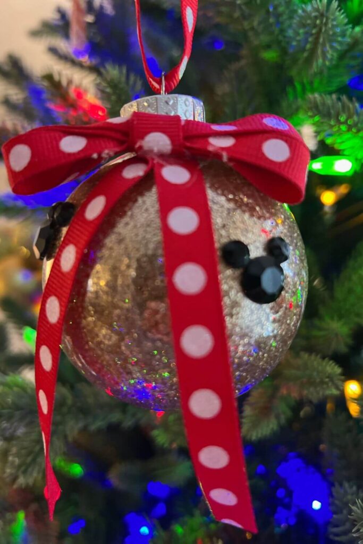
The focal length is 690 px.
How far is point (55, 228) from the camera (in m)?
0.21
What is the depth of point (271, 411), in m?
0.27
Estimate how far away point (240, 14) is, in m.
0.26
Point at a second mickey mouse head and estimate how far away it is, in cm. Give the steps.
Pixel: (259, 269)
Edge pixels: (233, 240), (280, 294)
Size in the image = sqrt((280 - 233)^2 + (294 - 240)^2) = 72 px
True size ≈ 1.9 cm
Depth = focal length * true size / size in the image = 690 * 1.9 / 72 = 18.2 cm
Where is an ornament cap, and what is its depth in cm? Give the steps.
Pixel: (167, 107)
Edge pixels: (124, 105), (203, 108)
Size in the image = sqrt((203 - 124)^2 + (108 - 105)^2) = 79 px
True size ≈ 2.4 cm
Depth = focal length * true size / size in the image = 690 * 2.4 / 79 = 21.0 cm
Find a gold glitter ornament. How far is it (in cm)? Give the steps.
Pixel: (141, 302)
Edge pixels: (63, 346), (298, 232)
Size in the image = sqrt((298 - 63)^2 + (346 - 232)^2) = 261 px
True size ≈ 7.2 cm
Depth = focal length * true size / size in the image = 690 * 7.2 / 261 = 19.0 cm
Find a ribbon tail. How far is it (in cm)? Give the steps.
Pixel: (203, 342)
Edge pixels: (174, 160), (230, 522)
Size in the image = sqrt((230 - 174)^2 + (522 - 160)^2) = 366 px
True size ≈ 9.2 cm
Depth = focal length * true size / size in the image = 690 * 9.2 / 366 = 17.3 cm
